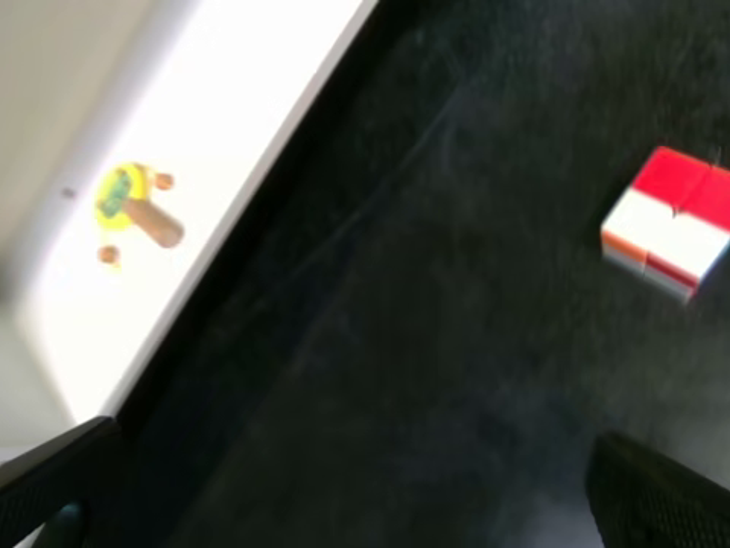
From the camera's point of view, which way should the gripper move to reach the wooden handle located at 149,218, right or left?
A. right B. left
B
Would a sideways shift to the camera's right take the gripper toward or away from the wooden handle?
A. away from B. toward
A
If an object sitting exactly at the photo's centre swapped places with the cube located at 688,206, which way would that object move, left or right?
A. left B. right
B
